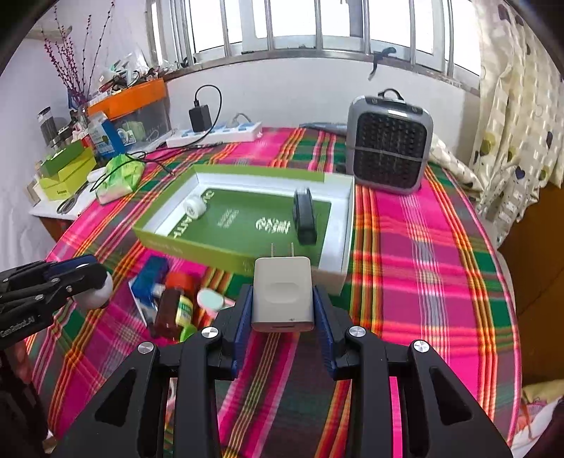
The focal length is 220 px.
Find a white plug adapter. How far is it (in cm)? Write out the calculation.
Location: (282, 294)
Edge pixels: (253, 288), (312, 287)
Apparent size = √((312 − 253)² + (288 − 287)²) = 59 px
Physical size ≈ 3.1 cm
Distance from the camera = focal length × physical size ÷ apparent size = 220 × 3.1 ÷ 59 = 11.6 cm
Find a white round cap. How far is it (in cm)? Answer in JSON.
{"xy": [195, 208], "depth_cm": 25.1}
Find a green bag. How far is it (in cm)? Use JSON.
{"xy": [122, 174], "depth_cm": 32.7}
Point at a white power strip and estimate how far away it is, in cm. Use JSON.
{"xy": [215, 136], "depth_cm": 45.4}
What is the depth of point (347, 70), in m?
0.457
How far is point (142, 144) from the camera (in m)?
0.559
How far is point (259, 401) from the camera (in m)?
0.124
